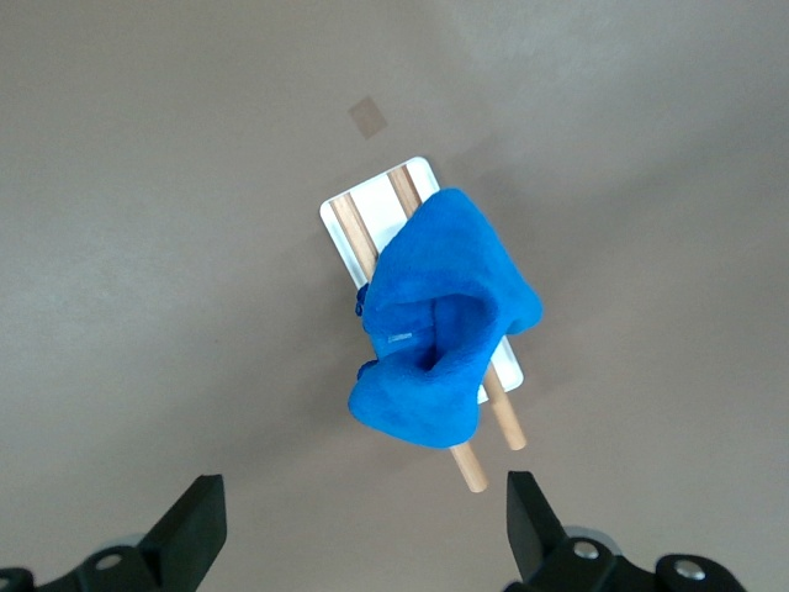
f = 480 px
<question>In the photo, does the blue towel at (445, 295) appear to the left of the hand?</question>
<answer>no</answer>
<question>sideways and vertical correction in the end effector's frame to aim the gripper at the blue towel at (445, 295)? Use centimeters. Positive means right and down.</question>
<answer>4, -6</answer>
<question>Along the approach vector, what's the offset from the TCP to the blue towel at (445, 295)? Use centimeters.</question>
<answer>12</answer>
